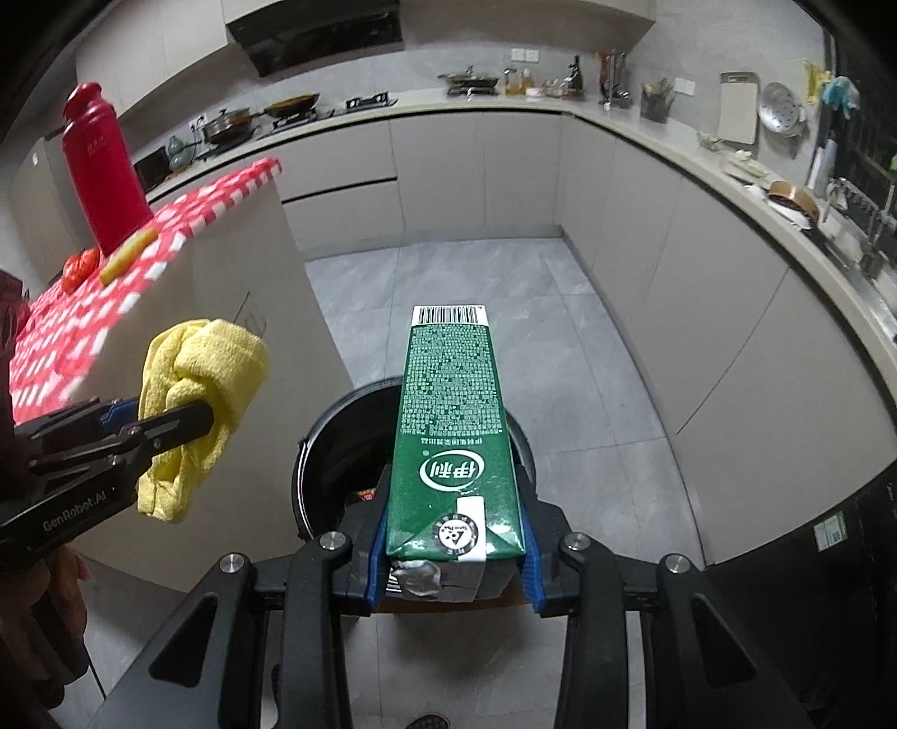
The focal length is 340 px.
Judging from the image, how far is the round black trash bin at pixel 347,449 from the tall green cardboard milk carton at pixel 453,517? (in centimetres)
Somewhere around 34.4 centimetres.
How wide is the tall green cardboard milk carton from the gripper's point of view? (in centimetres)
Around 3.5 centimetres, I'd say.
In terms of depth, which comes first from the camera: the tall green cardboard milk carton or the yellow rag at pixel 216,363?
Going with the tall green cardboard milk carton.
